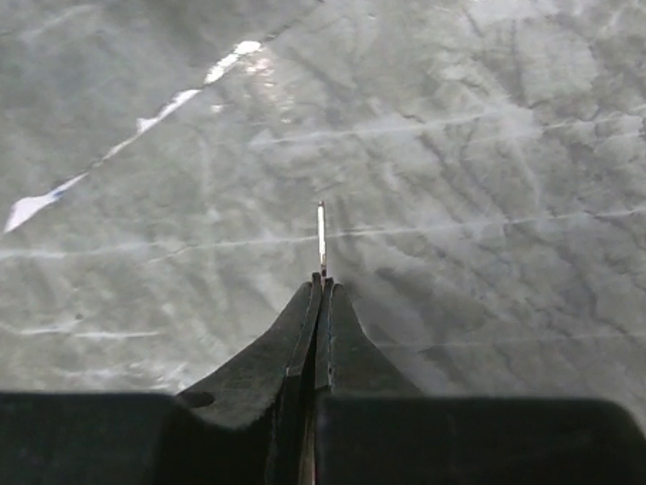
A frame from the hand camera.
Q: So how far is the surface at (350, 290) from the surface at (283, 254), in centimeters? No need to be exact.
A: About 2 cm
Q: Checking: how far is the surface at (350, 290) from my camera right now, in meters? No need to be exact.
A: About 0.17 m
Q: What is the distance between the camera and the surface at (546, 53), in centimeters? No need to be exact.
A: About 13 cm
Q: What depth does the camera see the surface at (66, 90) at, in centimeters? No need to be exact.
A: About 17 cm
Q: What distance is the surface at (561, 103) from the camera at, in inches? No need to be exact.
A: About 5 in
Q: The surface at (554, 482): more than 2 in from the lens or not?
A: Nope
